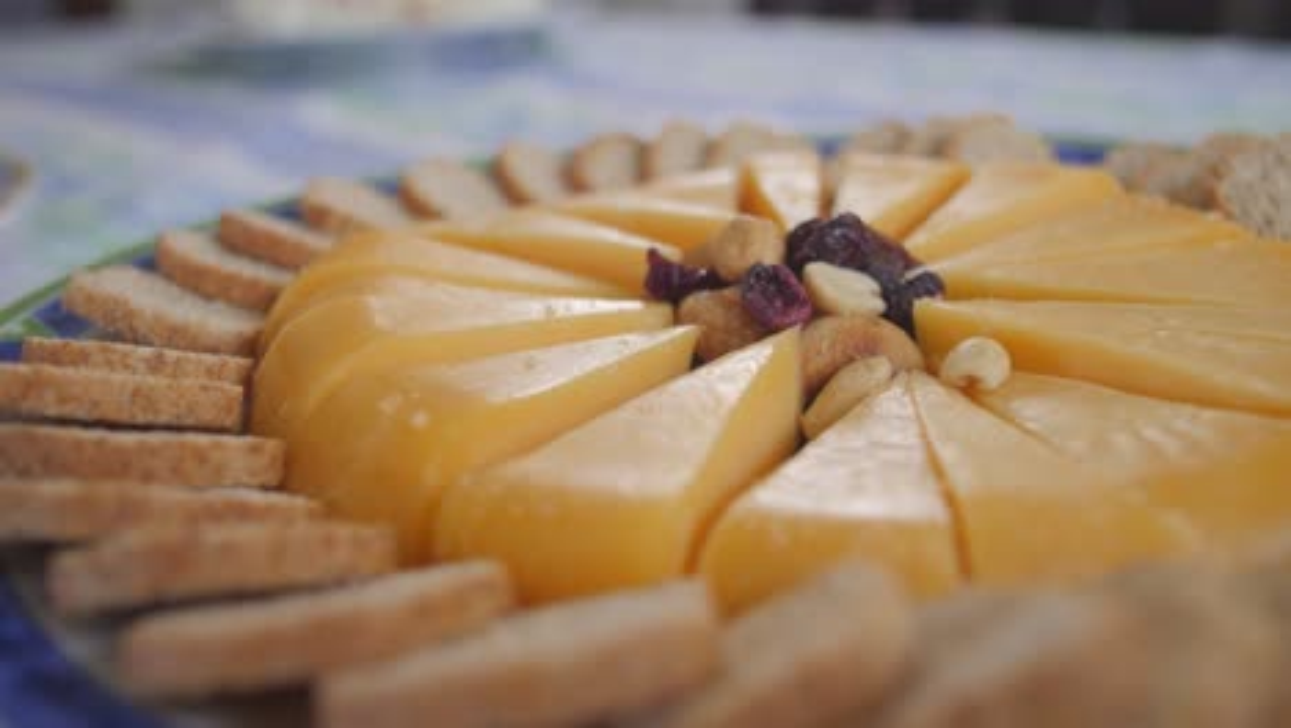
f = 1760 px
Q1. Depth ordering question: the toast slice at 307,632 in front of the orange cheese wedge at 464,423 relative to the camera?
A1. yes

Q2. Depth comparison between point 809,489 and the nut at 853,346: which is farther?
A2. Probably the nut at 853,346.

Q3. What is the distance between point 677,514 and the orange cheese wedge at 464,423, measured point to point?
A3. Close to 4.6 centimetres.

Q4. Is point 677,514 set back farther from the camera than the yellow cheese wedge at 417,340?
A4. no

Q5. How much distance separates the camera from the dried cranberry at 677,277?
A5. The depth is 38.3 centimetres.

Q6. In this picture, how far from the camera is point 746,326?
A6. The depth is 36.1 centimetres.

